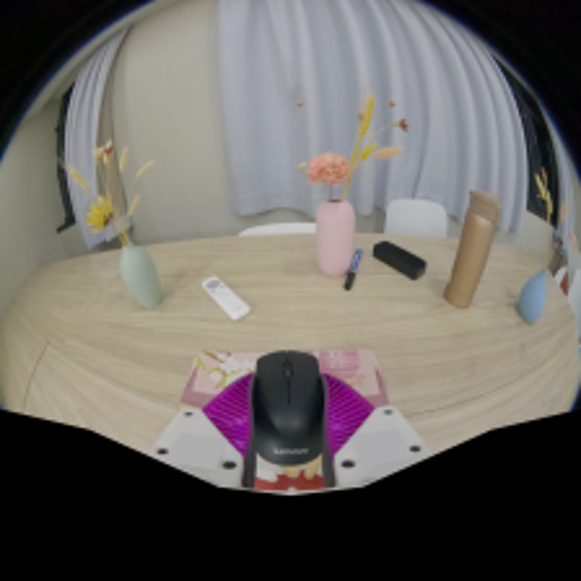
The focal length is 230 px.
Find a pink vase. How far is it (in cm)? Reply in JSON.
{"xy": [335, 221], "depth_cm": 36.3}
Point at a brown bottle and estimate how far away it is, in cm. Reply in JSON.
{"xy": [465, 276], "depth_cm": 30.4}
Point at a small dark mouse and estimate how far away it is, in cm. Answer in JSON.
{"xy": [286, 395], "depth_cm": 12.0}
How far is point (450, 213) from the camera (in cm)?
89.5
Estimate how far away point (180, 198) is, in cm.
97.8
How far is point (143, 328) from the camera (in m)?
0.356
